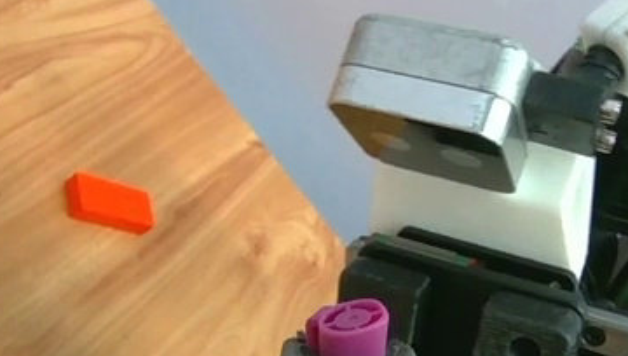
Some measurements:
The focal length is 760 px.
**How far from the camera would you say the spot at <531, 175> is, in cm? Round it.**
Approximately 17 centimeters.

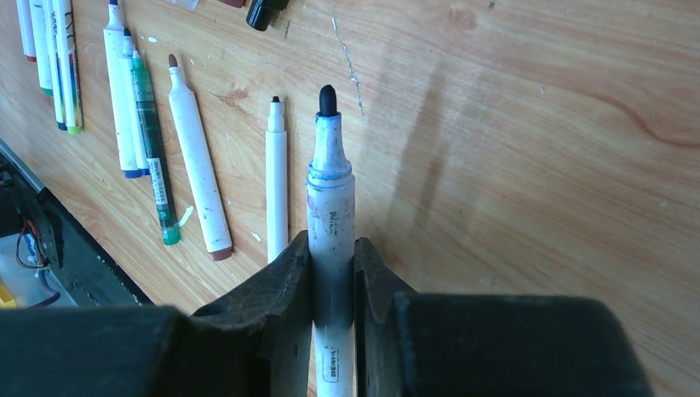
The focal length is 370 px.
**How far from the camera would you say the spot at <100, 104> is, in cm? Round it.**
Approximately 26 centimeters.

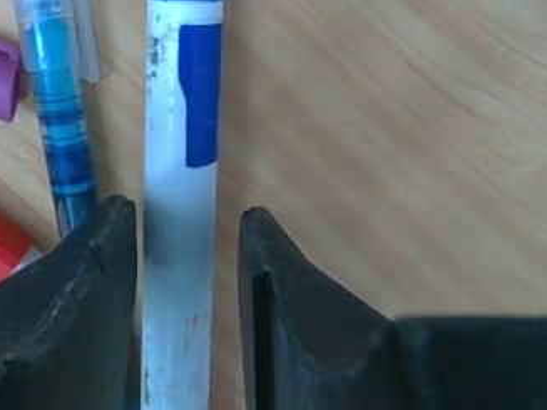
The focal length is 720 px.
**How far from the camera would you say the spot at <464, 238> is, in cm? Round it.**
Approximately 16 centimeters.

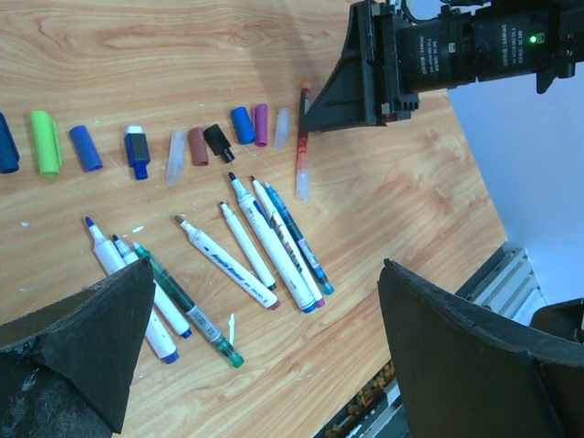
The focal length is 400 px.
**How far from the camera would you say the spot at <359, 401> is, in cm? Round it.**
Approximately 38 centimeters.

